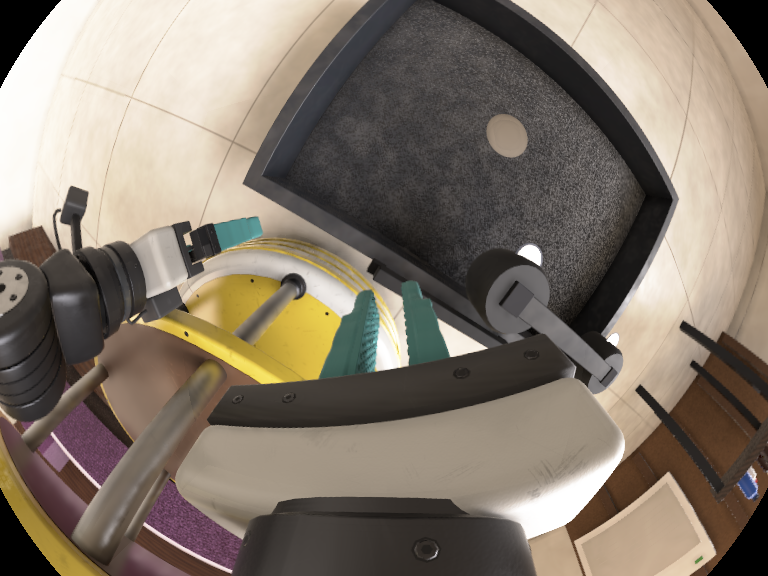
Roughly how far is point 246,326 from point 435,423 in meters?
0.272

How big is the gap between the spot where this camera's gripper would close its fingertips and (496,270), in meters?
0.190

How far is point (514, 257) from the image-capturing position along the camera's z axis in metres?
0.316

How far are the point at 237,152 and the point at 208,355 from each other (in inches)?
22.13

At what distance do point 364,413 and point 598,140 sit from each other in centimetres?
69.0

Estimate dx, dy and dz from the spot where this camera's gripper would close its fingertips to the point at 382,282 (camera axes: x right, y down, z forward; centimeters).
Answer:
(-0.7, -1.7, 17.8)

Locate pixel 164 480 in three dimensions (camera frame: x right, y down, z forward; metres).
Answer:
(-0.476, 0.418, 0.308)

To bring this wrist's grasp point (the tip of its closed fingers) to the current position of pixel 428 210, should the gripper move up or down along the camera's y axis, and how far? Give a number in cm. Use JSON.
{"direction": "up", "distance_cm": 15.1}

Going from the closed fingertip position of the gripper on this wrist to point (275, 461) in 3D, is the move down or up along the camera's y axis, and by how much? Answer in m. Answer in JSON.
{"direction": "down", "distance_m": 0.030}

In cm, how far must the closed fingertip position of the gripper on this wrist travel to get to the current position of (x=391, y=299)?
46.8

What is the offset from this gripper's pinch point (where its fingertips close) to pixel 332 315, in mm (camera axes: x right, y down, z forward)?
(-95, 39, 263)

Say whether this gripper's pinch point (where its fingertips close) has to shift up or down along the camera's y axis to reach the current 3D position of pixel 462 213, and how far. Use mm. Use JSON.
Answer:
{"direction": "up", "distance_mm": 148}

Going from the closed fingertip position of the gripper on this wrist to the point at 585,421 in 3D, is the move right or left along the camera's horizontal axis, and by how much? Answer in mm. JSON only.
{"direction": "right", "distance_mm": 36}

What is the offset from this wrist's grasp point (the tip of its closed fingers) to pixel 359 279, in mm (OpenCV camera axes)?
(-55, -27, 355)

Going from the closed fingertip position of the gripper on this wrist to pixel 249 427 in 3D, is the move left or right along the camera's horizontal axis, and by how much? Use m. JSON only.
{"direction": "left", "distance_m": 0.043}

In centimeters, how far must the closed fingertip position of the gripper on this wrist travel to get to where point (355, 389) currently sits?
11.9

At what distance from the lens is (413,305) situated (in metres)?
0.138

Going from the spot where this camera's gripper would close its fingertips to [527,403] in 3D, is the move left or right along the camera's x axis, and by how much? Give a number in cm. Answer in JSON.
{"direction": "right", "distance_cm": 2.7}

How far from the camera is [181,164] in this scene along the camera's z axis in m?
0.528

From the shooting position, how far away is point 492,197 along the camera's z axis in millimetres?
446
